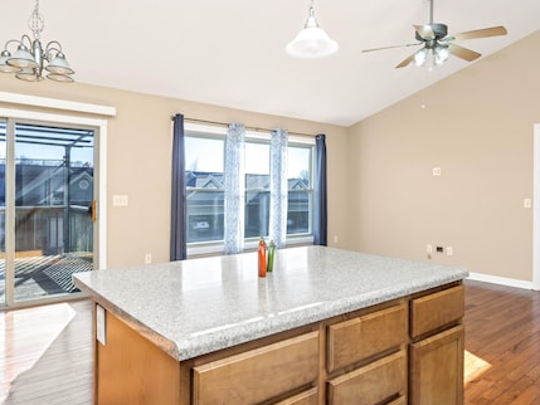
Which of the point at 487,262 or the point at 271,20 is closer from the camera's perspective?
the point at 271,20

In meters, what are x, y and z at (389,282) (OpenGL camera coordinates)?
(0.50, -0.34, -1.64)

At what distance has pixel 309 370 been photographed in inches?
49.3

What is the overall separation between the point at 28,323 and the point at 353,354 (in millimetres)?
3548

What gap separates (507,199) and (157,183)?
4.82 meters

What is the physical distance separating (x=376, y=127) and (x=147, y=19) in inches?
181

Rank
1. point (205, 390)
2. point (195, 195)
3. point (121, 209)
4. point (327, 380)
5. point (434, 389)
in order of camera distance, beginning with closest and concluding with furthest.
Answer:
point (205, 390)
point (327, 380)
point (434, 389)
point (121, 209)
point (195, 195)

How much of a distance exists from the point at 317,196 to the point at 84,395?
4960 mm

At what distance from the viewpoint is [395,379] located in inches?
61.5

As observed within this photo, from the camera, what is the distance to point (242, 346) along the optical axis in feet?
3.60

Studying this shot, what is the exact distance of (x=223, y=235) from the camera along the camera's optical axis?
587 centimetres

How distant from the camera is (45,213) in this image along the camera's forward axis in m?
4.38

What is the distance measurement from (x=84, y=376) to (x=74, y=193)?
8.30 feet

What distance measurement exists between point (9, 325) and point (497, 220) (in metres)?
6.12

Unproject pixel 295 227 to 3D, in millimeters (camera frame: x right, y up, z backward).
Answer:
(445, -439, -6899)

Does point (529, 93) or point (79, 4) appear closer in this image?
point (79, 4)

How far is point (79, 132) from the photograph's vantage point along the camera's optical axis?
4.52m

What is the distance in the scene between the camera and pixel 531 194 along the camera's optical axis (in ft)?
17.0

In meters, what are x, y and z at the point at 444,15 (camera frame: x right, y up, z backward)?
(2.02, 2.17, -4.44)

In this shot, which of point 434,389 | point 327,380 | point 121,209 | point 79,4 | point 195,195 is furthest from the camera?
point 195,195

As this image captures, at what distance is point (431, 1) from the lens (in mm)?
4086

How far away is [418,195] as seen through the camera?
6.42m

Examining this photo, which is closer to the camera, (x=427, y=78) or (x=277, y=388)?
(x=277, y=388)
